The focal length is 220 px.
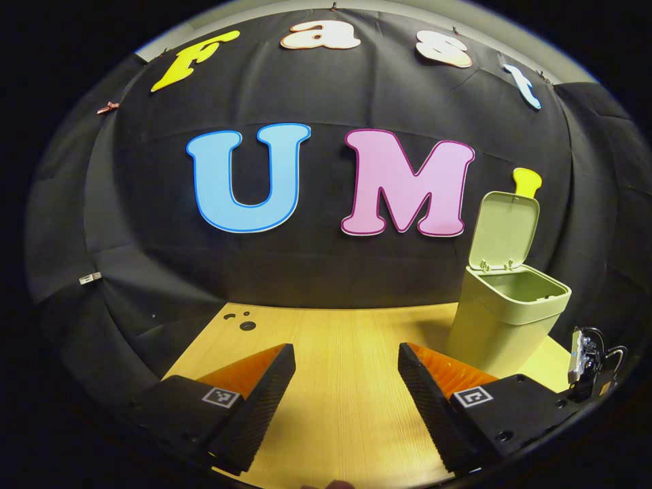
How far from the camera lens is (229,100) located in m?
0.414

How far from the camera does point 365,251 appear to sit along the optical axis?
1.852 ft

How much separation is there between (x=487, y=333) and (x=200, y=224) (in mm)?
725

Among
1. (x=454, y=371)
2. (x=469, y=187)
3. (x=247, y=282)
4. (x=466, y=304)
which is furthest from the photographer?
(x=247, y=282)

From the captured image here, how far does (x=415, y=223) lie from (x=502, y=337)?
380 mm

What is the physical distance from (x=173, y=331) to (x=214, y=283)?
1.077ft

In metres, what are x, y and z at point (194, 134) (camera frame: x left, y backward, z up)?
(0.365, -0.439, 0.338)

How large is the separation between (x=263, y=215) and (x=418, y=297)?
53.3 centimetres

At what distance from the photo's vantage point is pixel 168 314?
0.640 meters

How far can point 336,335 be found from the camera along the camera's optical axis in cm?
55.8

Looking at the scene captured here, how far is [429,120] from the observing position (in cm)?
42.9

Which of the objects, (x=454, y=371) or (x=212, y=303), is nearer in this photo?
(x=454, y=371)

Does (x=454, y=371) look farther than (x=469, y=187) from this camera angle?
No

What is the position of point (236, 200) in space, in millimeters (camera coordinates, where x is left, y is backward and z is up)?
(229, -507, 126)

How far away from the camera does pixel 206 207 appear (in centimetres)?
50.9

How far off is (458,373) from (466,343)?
374mm

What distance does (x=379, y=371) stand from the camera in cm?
41.3

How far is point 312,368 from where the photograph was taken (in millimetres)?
434

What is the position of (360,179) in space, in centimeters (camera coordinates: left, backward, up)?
(-8.1, -49.1, 17.6)

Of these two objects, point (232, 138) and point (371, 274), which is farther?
point (371, 274)

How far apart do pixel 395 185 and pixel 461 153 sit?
22.5 cm

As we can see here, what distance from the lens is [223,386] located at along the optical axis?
77mm

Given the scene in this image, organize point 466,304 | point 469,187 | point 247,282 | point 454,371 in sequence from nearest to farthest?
point 454,371, point 466,304, point 469,187, point 247,282
